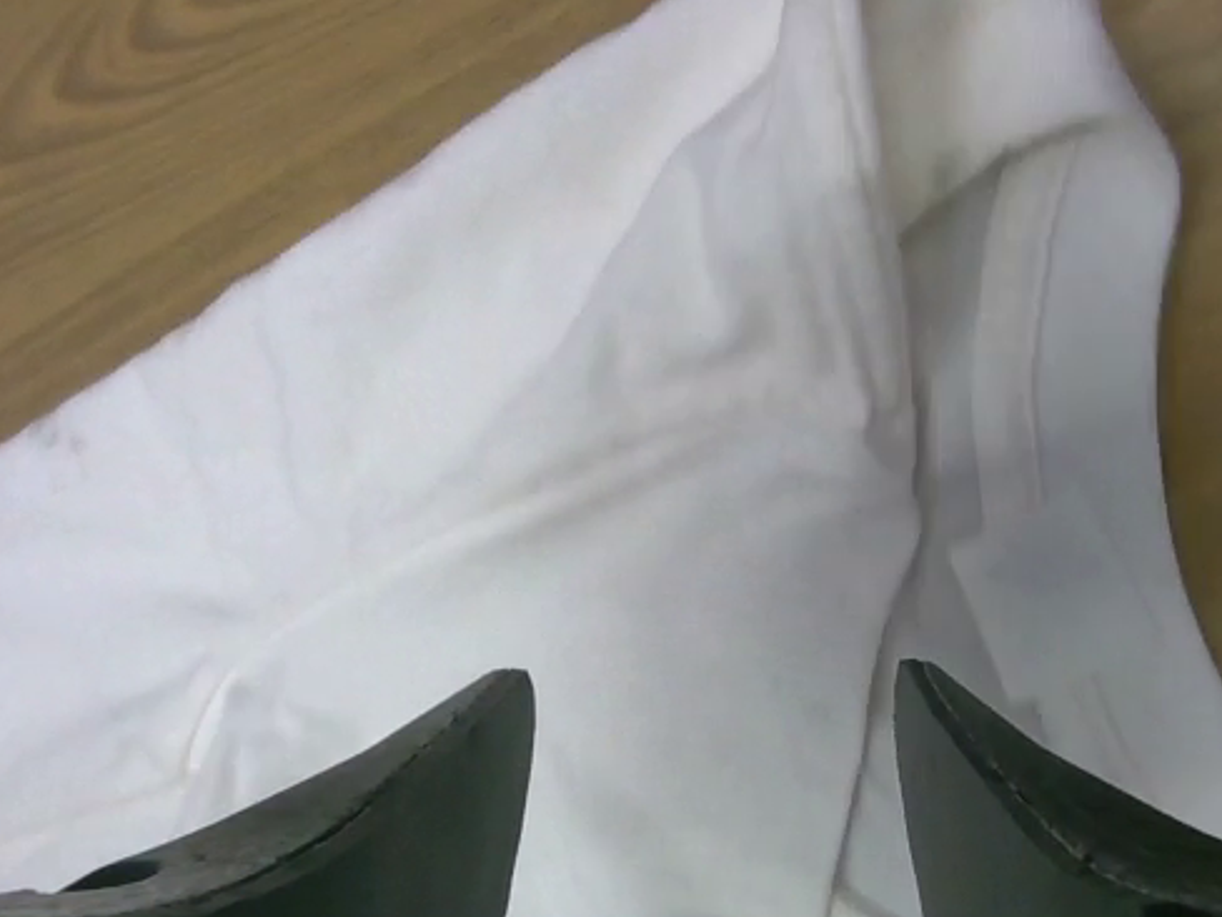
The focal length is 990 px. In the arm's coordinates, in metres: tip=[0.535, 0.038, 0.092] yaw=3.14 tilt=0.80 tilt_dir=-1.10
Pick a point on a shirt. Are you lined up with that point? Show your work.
Shirt: at (569, 507)
Spot straight below the gripper: (800, 633)
Error right in the image: about -0.050 m
Error up in the image: about 0.021 m
Image right, in the arm's axes = (cos(yaw), sin(yaw)) = (cos(3.14), sin(3.14)) = (-1.000, 0.002)
Image up, in the arm's axes = (-sin(yaw), cos(yaw)) = (-0.002, -1.000)
Move = error right * image right + error up * image up = -0.050 * (-1.000, 0.002) + 0.021 * (-0.002, -1.000) = (0.050, -0.021) m
Goal = tip + move = (0.535, 0.038) + (0.050, -0.021) = (0.585, 0.017) m
Distance to move = sqrt(0.050^2 + (-0.021)^2) = 0.054 m
Lined up (within 0.02 m)? 0.054 >= 0.02, so no
